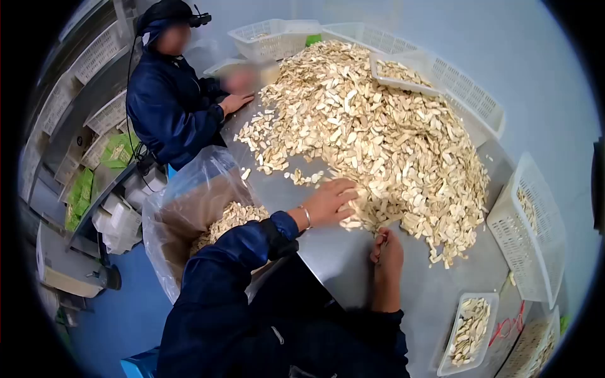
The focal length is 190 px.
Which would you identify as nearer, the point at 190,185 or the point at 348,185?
the point at 348,185

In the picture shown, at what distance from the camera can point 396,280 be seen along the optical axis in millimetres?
349

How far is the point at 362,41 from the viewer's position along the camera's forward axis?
101.4 cm

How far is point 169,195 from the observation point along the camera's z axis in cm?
58.1

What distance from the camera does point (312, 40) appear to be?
1.011m

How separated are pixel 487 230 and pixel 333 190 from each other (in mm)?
582

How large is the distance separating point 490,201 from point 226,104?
1.102 metres

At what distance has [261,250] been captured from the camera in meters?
0.360

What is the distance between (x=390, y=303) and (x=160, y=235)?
0.749 meters

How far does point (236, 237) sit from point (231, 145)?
0.402 metres

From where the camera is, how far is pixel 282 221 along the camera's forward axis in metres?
0.402

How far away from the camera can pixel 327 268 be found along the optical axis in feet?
1.418

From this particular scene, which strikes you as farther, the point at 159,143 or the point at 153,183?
the point at 153,183

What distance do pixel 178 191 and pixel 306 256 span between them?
1.782 feet

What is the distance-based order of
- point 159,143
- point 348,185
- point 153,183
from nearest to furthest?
point 348,185 → point 159,143 → point 153,183

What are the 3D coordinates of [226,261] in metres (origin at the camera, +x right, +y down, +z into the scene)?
(-0.159, 0.136, 0.309)

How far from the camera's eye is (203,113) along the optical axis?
578mm

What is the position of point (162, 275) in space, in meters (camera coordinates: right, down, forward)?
(-0.490, 0.288, 0.434)

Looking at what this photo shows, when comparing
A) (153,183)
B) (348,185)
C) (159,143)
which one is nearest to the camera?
(348,185)

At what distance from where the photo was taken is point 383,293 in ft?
1.130

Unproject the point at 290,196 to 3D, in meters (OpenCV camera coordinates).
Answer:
(-0.061, 0.027, 0.535)

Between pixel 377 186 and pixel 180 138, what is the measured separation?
64.0cm
